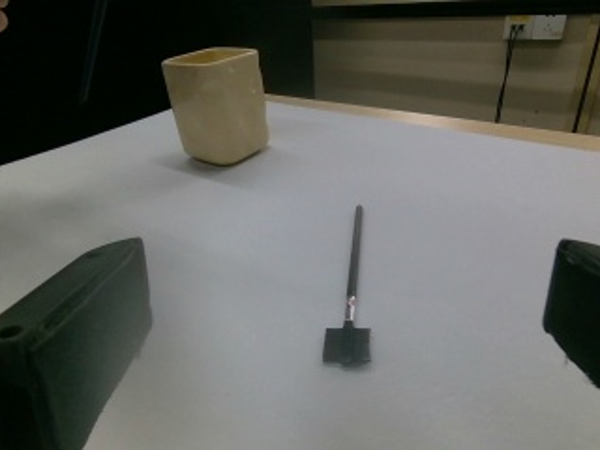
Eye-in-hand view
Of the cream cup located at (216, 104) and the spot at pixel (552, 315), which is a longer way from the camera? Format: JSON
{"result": "cream cup located at (216, 104)"}
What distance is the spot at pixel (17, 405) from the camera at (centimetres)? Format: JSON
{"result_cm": 5.6}
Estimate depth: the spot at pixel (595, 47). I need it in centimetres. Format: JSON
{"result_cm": 118.5}
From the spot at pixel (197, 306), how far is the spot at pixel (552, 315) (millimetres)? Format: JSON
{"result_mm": 219}
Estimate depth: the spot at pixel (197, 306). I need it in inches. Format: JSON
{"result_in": 10.4}
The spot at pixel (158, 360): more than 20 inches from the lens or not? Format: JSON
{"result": false}
